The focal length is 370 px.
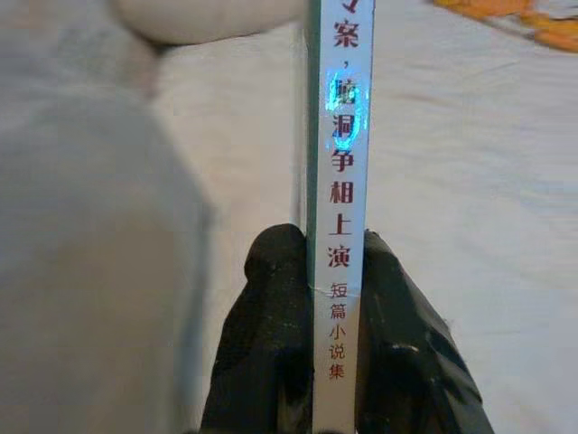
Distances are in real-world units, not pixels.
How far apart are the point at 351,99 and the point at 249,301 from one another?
4.2cm

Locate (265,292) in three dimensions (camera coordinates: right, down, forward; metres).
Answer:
(-0.005, 0.014, 0.069)

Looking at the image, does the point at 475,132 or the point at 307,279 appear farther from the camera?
the point at 475,132

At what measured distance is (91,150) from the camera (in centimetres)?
23.0

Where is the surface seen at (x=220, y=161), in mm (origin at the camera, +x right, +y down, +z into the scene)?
(-110, -89, 566)

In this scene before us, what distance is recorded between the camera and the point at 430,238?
0.396m

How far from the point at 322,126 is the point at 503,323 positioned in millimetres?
321

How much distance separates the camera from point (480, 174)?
0.461 meters

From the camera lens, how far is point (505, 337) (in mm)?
308

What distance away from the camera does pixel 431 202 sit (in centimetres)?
43.6

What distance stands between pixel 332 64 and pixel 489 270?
13.80 inches

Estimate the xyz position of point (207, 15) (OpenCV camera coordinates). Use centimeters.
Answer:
(-21.6, -51.7, 93.1)

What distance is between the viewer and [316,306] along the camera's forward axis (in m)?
0.071

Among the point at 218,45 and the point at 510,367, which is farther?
the point at 218,45

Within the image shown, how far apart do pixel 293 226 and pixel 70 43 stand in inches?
23.74

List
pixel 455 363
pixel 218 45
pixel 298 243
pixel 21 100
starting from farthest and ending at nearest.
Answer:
pixel 218 45 > pixel 21 100 > pixel 298 243 > pixel 455 363

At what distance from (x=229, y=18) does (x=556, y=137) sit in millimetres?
796

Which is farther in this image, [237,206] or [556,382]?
[237,206]

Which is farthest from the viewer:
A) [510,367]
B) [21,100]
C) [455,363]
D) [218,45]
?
[218,45]

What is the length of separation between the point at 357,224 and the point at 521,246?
375mm

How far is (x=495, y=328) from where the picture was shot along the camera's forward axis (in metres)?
0.314

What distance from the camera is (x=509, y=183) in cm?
44.4

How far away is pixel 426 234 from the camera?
40.0 centimetres
